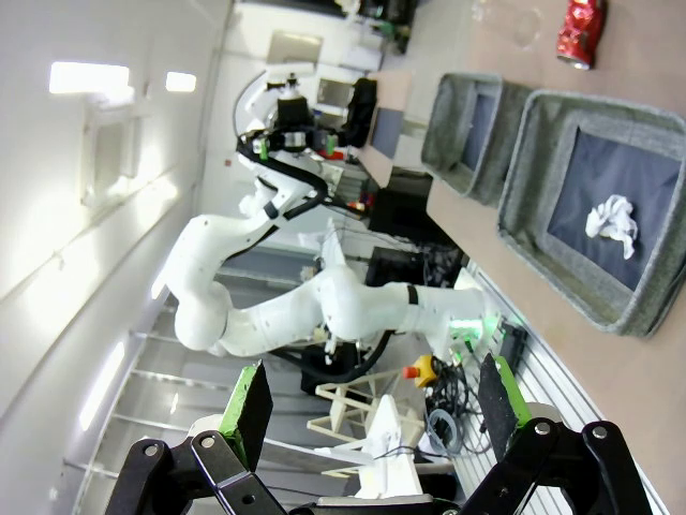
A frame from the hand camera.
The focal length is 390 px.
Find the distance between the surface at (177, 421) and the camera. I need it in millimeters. 3116 millimeters
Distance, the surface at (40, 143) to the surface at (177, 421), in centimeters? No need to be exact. 255 centimeters
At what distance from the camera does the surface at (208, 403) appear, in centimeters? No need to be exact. 343 centimeters
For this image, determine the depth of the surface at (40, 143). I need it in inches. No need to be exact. 63 inches
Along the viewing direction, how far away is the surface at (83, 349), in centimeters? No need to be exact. 250 centimeters
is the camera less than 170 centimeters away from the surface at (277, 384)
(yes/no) No
